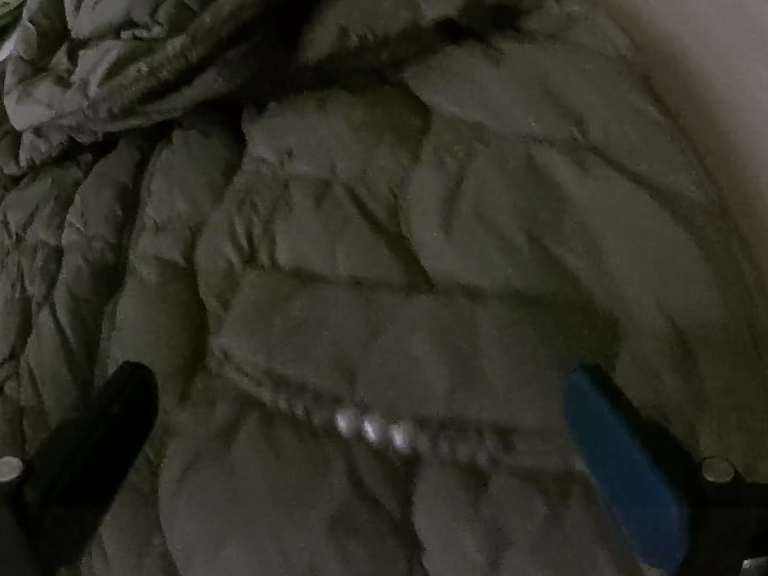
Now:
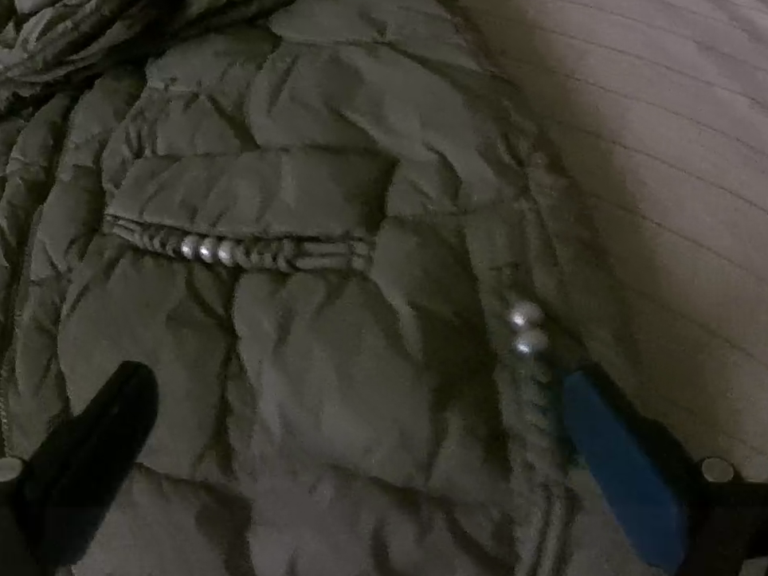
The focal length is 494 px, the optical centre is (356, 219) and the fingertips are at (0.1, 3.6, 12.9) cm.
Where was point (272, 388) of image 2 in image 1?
out of view
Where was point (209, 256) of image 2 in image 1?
[376, 437]
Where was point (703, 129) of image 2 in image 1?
out of view
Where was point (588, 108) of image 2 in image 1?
out of view
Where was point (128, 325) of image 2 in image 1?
[270, 523]
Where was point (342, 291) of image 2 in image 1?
[564, 502]
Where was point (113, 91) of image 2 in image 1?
[204, 155]
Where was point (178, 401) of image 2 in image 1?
out of view
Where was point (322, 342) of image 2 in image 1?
[542, 567]
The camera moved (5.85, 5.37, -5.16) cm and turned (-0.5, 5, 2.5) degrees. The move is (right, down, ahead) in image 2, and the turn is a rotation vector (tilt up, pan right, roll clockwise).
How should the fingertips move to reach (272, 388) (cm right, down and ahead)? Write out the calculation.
Match in image 1: out of view, so can't triangulate
Depth ≈ 16.5 cm
Right of the camera ≈ -3.0 cm
Down from the camera ≈ 5.9 cm
From the fingertips = (right, down, depth) - fingertips = (-3.0, 5.9, 16.5) - (0.1, 3.6, 12.9) = (-3.1, 2.3, 3.6) cm
Would closing now pinch that exact spot? no
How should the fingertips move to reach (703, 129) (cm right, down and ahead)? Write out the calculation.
Match in image 1: out of view, so can't triangulate
Depth ≈ 20.3 cm
Right of the camera ≈ 17.8 cm
Down from the camera ≈ -4.6 cm
From the fingertips = (right, down, depth) - fingertips = (17.8, -4.6, 20.3) - (0.1, 3.6, 12.9) = (17.7, -8.2, 7.4) cm
Would closing now pinch that exact spot? no
